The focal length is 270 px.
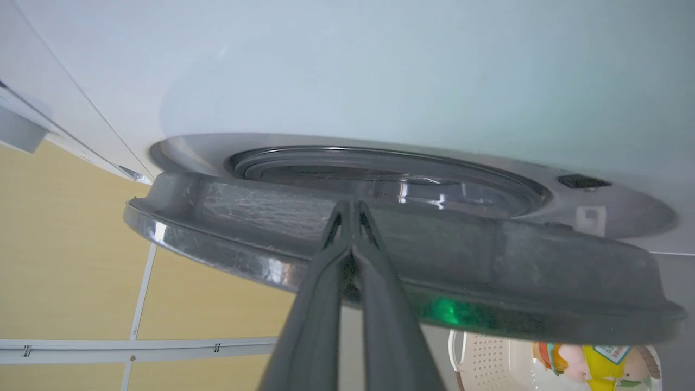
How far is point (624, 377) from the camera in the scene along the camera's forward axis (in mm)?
378

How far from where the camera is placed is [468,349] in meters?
0.546

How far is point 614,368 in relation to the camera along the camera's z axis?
0.381 metres

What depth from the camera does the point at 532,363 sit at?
54.0 centimetres

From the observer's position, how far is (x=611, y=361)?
38.1 centimetres
